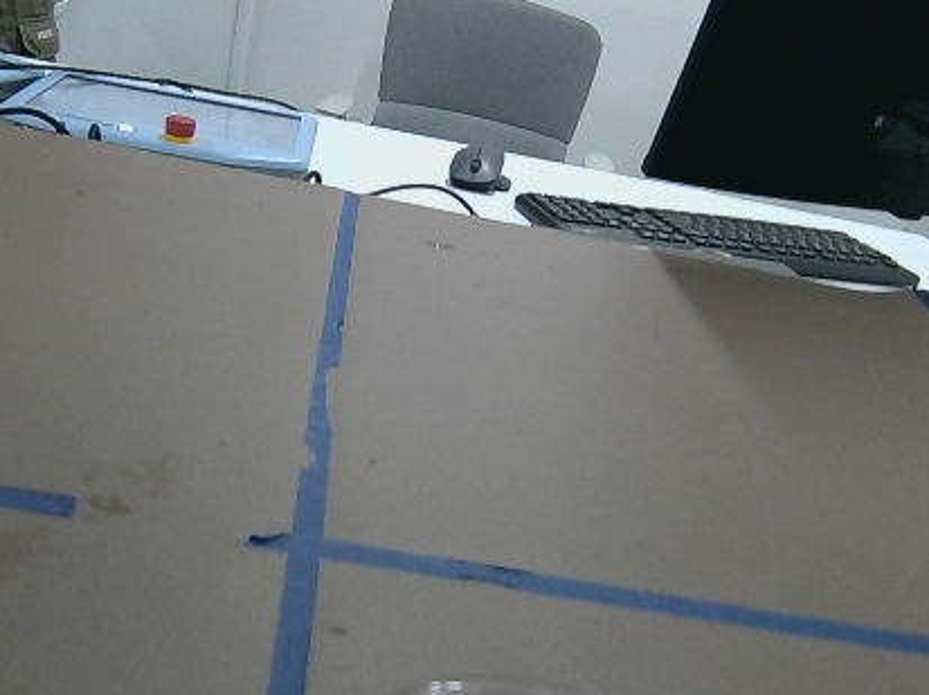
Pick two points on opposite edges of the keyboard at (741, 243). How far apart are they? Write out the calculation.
Physical size ≈ 43.6 cm
Edges: (521, 212), (900, 266)
Size in pixels = √((900 - 521)² + (266 - 212)²) = 383 px
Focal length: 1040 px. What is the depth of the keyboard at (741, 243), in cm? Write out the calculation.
Distance from the camera = focal length × physical size / size in pixels = 1040 × 43.6 / 383 = 118.4 cm
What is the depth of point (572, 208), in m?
1.099
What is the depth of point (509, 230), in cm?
68.1
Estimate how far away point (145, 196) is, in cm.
59.6
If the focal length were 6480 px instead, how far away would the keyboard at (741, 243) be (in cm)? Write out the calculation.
Distance from the camera = focal length × physical size / size in pixels = 6480 × 43.6 / 383 = 737.7 cm
